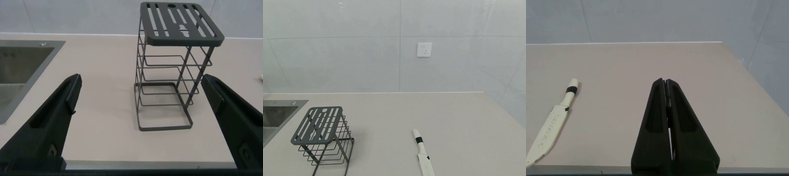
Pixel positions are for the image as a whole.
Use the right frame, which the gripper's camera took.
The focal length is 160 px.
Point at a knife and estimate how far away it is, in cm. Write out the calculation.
Pixel: (552, 124)
Edges: (531, 165), (577, 80)
Size in the image = √((577 - 531)² + (165 - 80)²) = 97 px
Real size ≈ 21.4 cm
Depth = focal length × real size / size in the image = 160 × 21.4 / 97 = 35.3 cm
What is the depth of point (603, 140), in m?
0.309
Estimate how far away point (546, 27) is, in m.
0.720
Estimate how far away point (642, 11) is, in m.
0.664
